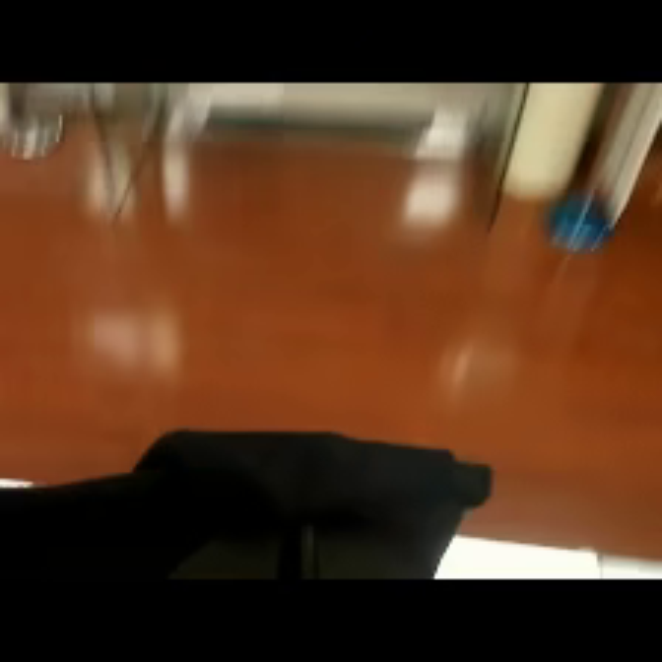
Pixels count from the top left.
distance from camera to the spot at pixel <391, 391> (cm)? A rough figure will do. 80 centimeters.
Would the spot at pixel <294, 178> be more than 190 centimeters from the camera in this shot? No.
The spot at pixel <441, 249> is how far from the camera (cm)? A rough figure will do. 98 centimeters.
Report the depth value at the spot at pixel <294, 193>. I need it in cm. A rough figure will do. 108 centimeters.
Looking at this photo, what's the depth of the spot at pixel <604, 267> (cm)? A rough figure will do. 95 centimeters.
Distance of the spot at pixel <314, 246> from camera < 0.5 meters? No.
